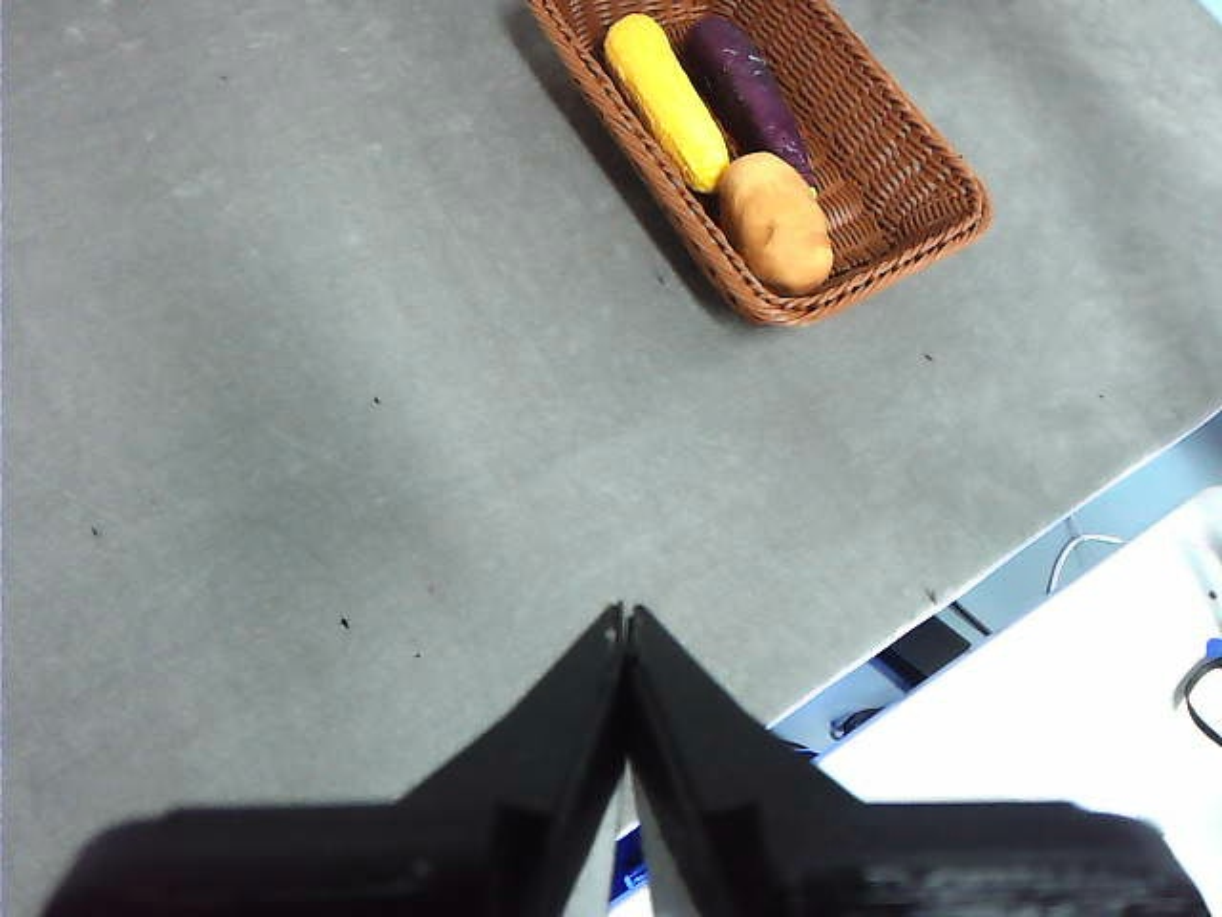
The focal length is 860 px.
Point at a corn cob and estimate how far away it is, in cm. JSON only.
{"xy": [665, 100], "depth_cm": 54.0}
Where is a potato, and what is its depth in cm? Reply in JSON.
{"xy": [776, 222], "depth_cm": 51.1}
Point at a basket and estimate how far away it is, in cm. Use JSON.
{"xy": [898, 182], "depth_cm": 57.7}
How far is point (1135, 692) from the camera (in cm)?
49.7
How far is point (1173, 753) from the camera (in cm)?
48.8
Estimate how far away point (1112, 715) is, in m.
0.488
